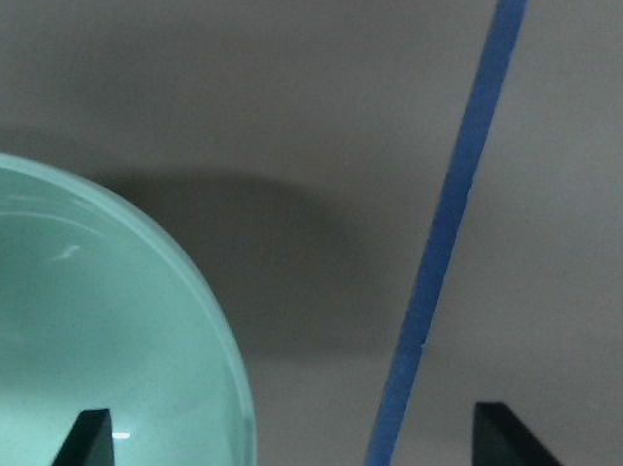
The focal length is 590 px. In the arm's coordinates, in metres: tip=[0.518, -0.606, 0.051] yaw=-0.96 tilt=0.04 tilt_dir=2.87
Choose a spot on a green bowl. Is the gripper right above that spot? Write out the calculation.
Green bowl: pixel (8, 299)
Spot straight below the gripper: (283, 341)
Offset right in the image: about -0.096 m
Offset up in the image: about 0.020 m
Image right, in the arm's axes = (cos(yaw), sin(yaw)) = (cos(-0.96), sin(-0.96)) = (0.574, -0.819)
Image up, in the arm's axes = (-sin(yaw), cos(yaw)) = (0.819, 0.574)
Move = offset right * image right + offset up * image up = -0.096 * (0.574, -0.819) + 0.020 * (0.819, 0.574) = (-0.039, 0.090) m
New position = tip + move = (0.518, -0.606) + (-0.039, 0.090) = (0.479, -0.516) m
Distance to move = sqrt((-0.039)^2 + 0.090^2) = 0.098 m
Lined up (within 0.02 m)? 0.098 >= 0.02, so no
